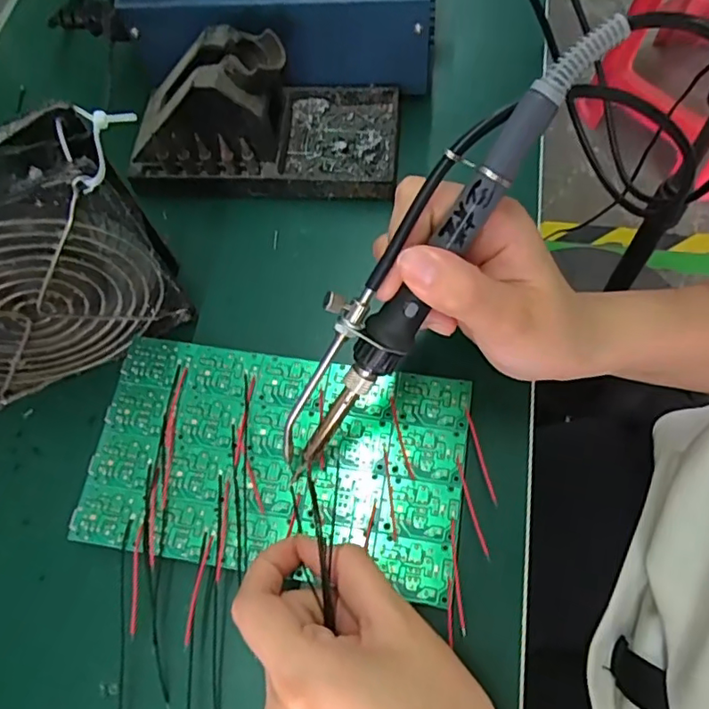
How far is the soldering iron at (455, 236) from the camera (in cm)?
21.5
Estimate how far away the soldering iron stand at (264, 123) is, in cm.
32.6
